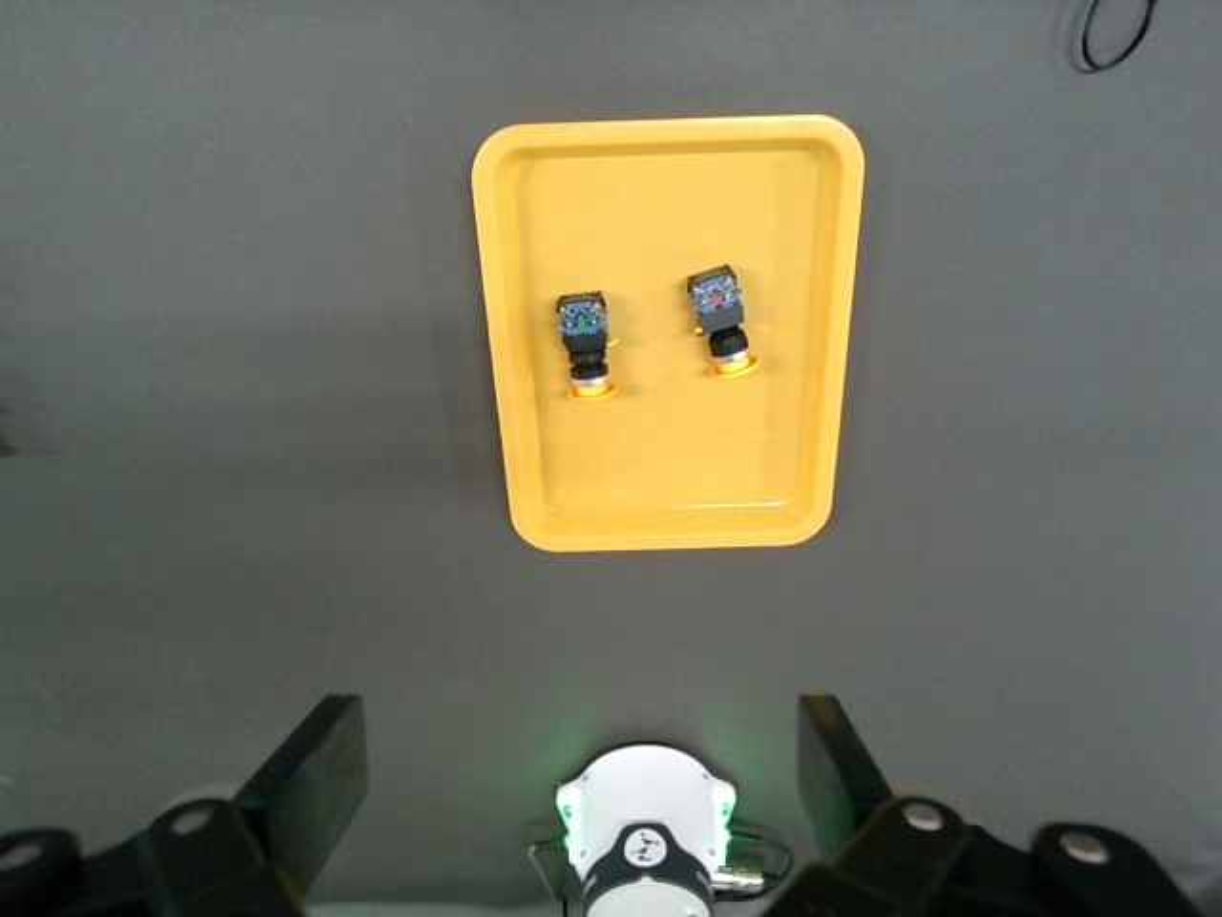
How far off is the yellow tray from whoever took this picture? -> 574 millimeters.
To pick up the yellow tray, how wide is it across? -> 265 millimeters.
